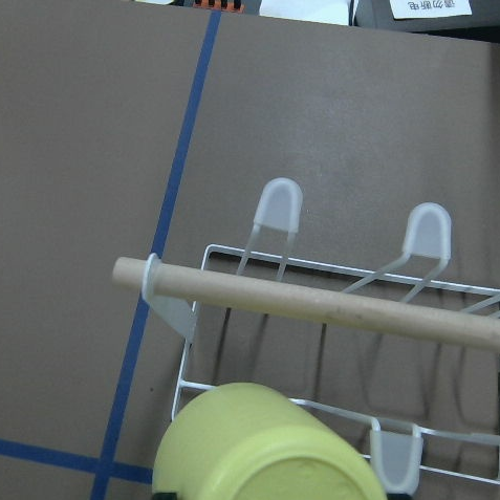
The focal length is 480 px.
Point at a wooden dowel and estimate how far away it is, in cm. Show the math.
Position in the image: (215, 288)
Endpoints: (361, 328), (367, 296)
Size in pixels = √((367 − 361)² + (328 − 296)²) = 33 px
Physical size ≈ 1.3 cm
Depth = focal length × physical size ÷ size in pixels = 480 × 1.3 ÷ 33 = 18.9 cm
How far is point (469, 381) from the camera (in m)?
0.35
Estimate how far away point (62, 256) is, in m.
0.38
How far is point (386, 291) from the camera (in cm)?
36.9
